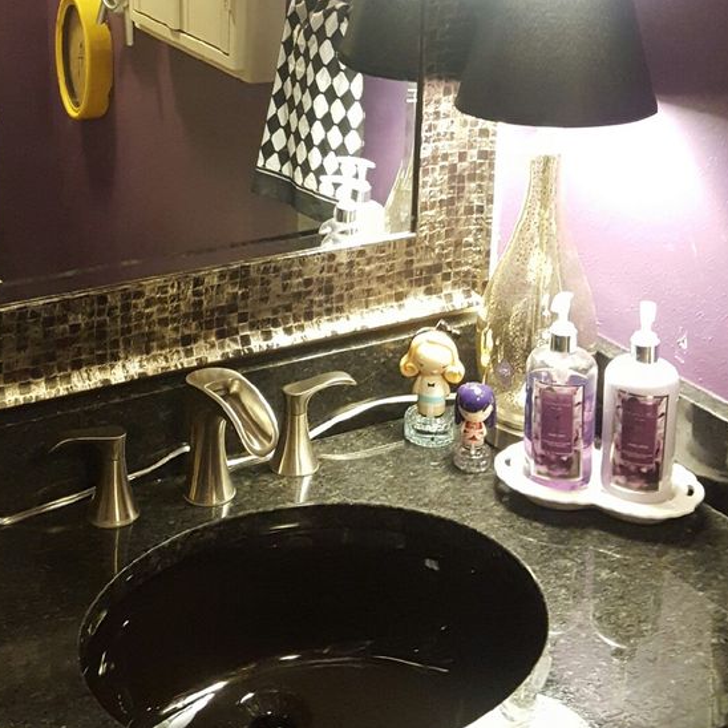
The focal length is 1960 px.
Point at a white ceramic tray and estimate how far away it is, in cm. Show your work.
Pixel: (597, 493)
Endpoints: (496, 476), (699, 504)
Apparent size = √((699 − 496)² + (504 − 476)²) = 205 px
Actual size ≈ 17.9 cm
Distance = focal length × actual size / apparent size = 1960 × 17.9 / 205 = 171.1 cm
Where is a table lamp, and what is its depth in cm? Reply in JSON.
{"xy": [546, 87], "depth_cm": 168.2}
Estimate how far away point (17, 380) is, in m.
1.664
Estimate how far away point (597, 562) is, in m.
1.645
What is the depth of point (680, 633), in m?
1.557
